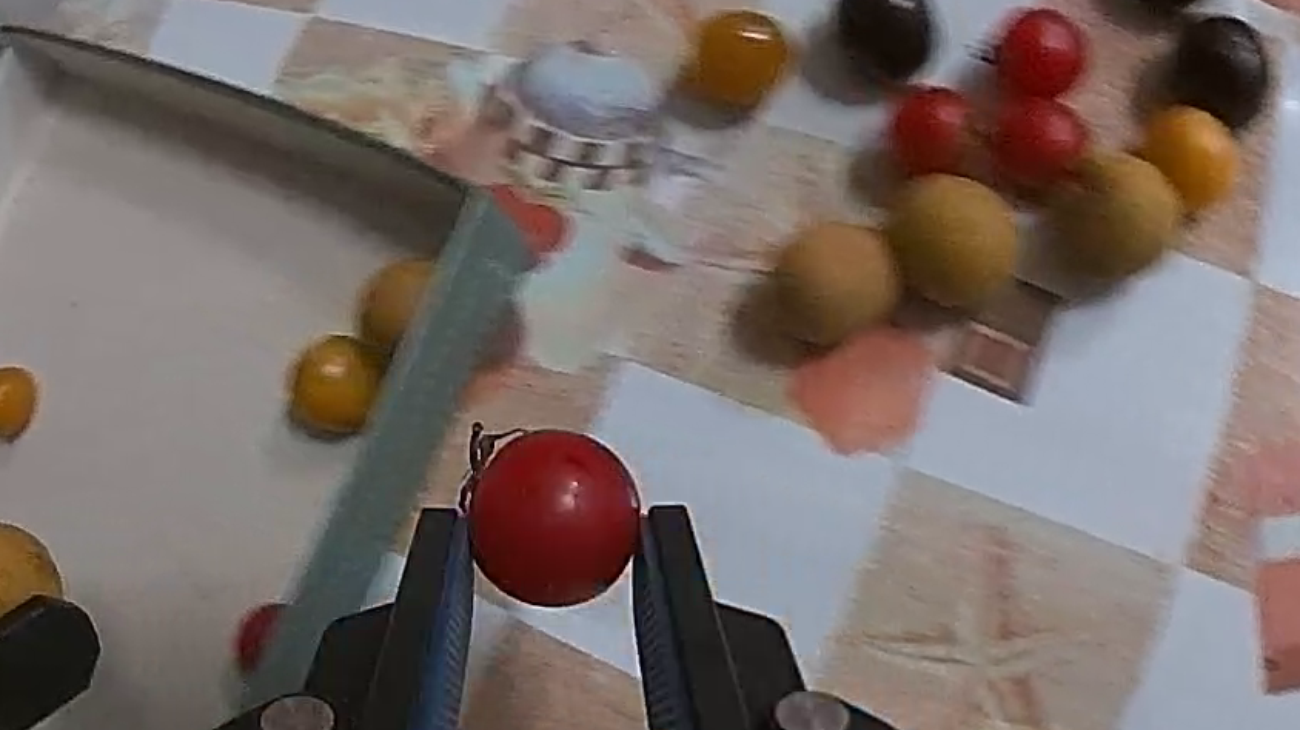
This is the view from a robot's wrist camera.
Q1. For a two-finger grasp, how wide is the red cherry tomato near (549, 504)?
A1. 22 millimetres

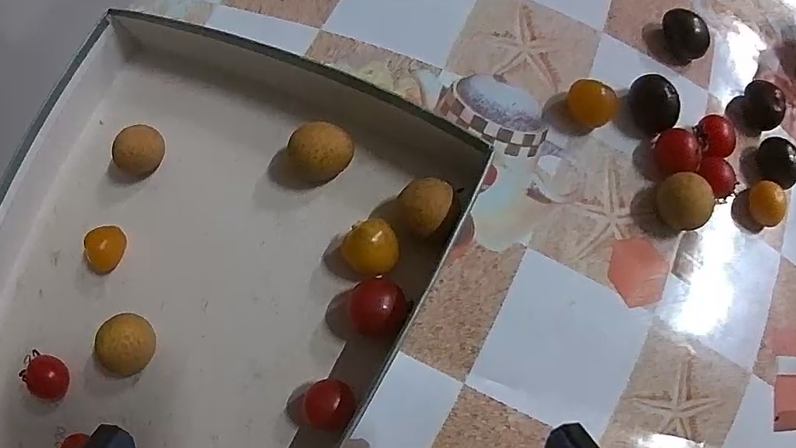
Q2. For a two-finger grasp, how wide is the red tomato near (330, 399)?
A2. 20 millimetres

